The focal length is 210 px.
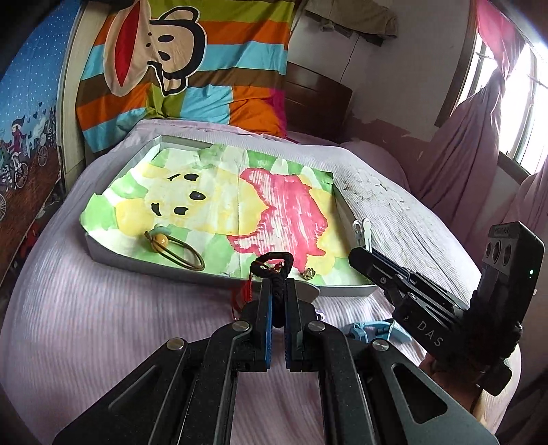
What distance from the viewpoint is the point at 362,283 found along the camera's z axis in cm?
26.7

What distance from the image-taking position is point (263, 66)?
1041mm

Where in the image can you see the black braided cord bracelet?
(276, 270)

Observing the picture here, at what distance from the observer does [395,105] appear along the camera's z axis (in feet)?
3.645

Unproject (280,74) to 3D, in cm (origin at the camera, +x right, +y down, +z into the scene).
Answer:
(3.7, -106.0, 114.3)

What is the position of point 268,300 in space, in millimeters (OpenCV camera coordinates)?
(-3, 33, 97)

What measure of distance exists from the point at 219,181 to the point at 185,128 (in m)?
0.681

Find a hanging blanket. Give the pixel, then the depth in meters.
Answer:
(192, 65), 0.883 meters

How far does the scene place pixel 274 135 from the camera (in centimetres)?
108.8

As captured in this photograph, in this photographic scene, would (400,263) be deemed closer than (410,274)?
No

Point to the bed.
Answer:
(86, 329)

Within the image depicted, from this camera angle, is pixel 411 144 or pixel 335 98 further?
pixel 335 98

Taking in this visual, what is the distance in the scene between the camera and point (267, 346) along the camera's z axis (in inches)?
2.86

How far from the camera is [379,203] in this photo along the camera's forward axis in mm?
424

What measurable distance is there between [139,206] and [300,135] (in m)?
1.432

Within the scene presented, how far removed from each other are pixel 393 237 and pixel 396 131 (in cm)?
118.1

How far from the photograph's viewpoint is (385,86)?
3.796ft

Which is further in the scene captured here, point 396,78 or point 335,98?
point 335,98

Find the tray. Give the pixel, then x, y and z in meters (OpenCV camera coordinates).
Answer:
(112, 255), at (-0.140, 0.021, 0.140)

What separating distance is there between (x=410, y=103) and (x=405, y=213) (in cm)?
115.0

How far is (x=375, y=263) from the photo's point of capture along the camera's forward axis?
148 millimetres
